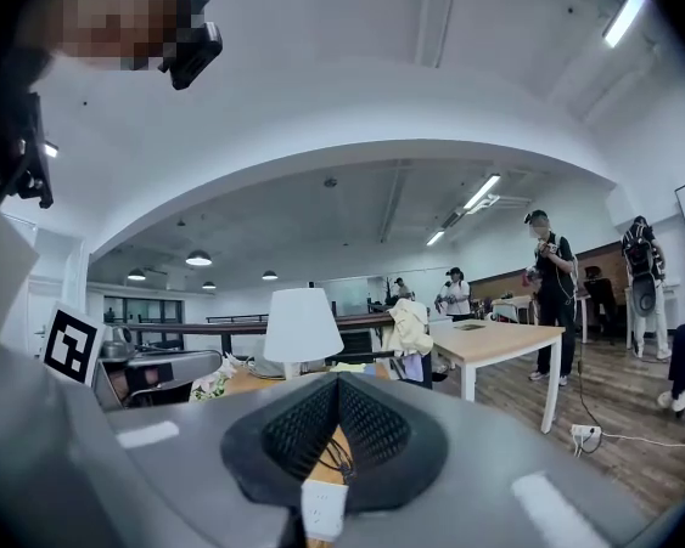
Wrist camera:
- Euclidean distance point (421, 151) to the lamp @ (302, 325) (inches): 58.1
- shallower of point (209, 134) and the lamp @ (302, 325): lamp @ (302, 325)
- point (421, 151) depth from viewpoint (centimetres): 118.8
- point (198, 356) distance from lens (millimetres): 157
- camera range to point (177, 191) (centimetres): 128.2
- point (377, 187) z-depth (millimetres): 3538
